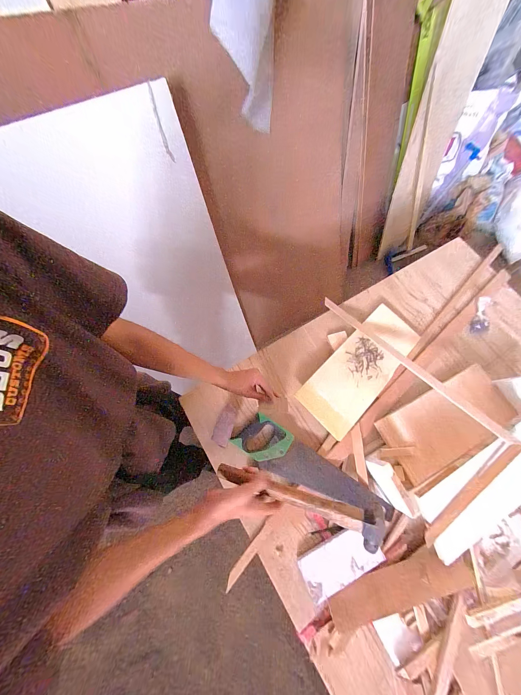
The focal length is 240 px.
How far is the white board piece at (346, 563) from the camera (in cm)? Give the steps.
Opposite edges: (311, 597), (381, 549)
Actual span ≈ 21.0 cm
Span in pixels = sqrt((381 - 311)^2 + (597 - 549)^2) = 85 px
Distance from the camera = focal length * actual span / span in pixels = 240 * 21.0 / 85 = 59.3 cm
